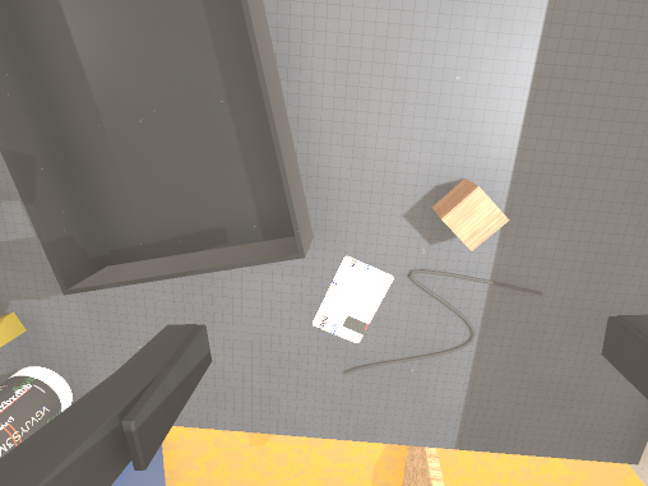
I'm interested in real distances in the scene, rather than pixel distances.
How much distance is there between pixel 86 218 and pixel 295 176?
210 mm

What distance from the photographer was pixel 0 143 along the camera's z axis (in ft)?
0.949

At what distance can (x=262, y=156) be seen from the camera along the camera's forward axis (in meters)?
0.323

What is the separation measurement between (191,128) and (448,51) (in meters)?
0.231

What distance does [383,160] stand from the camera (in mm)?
316

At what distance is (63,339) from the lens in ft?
1.365

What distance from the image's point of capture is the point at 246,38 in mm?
292

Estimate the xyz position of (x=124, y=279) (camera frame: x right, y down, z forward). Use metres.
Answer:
(-0.169, 0.031, 0.323)

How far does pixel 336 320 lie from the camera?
1.232ft

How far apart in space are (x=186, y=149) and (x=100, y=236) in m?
0.127

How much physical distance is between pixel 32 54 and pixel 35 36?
15 mm

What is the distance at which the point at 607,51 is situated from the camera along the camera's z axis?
26.7cm

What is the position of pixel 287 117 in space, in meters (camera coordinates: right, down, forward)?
(-0.031, -0.110, 0.310)

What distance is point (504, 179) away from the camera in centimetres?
31.0

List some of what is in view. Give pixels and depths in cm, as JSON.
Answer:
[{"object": "card", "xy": [352, 300], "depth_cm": 36.6}, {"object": "bin", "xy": [129, 91], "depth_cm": 31.6}, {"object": "cube", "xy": [470, 213], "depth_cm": 28.5}]
